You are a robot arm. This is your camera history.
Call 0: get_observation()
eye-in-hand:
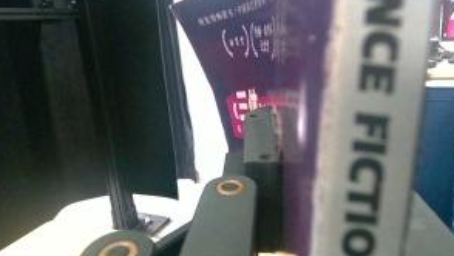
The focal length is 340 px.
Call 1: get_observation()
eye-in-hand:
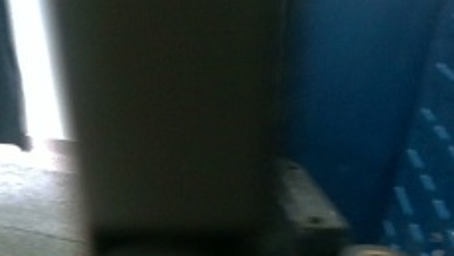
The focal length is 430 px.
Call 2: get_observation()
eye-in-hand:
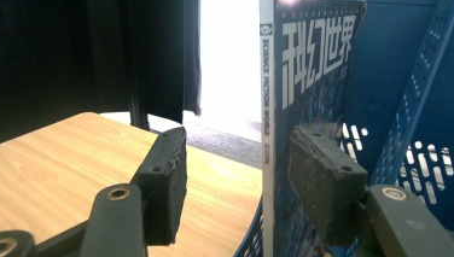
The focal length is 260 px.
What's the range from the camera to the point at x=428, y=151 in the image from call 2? 0.3 m
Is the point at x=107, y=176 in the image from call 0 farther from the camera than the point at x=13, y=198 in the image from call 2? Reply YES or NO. YES
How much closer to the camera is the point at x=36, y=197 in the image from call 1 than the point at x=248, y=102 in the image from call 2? 0.4 m
